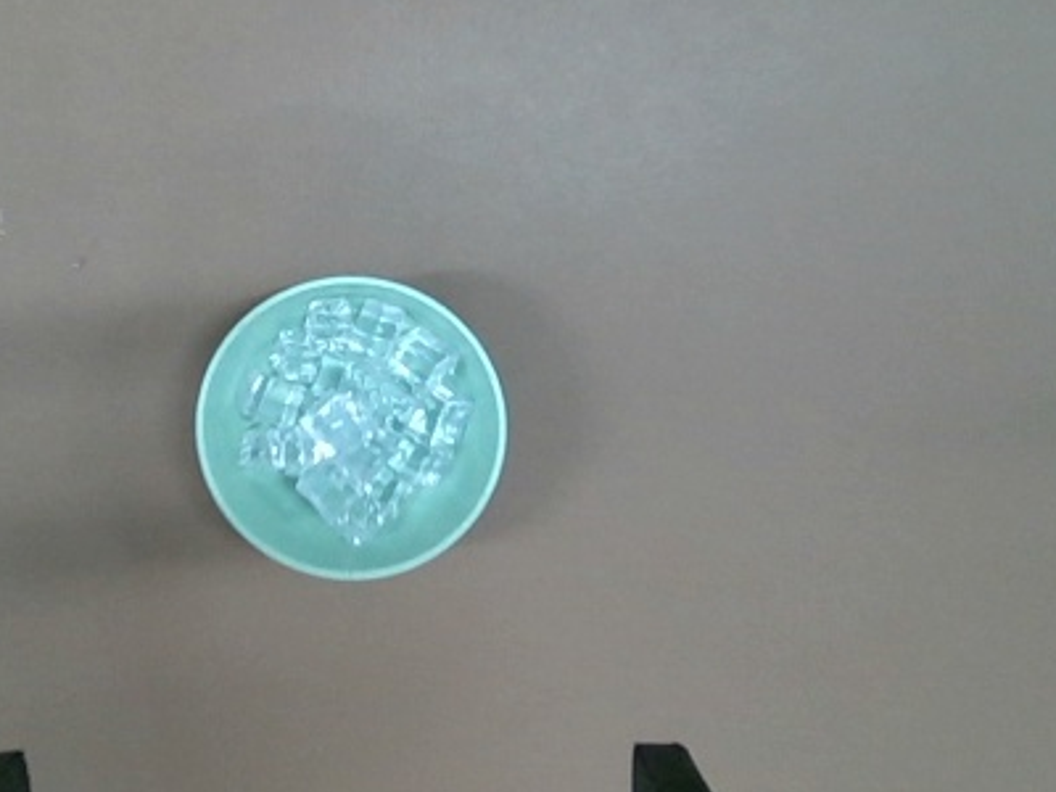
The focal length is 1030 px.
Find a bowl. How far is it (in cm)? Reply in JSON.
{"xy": [262, 502], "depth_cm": 46.0}
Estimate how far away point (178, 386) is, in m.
0.492
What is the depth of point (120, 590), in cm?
51.1
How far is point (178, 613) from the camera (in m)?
0.513
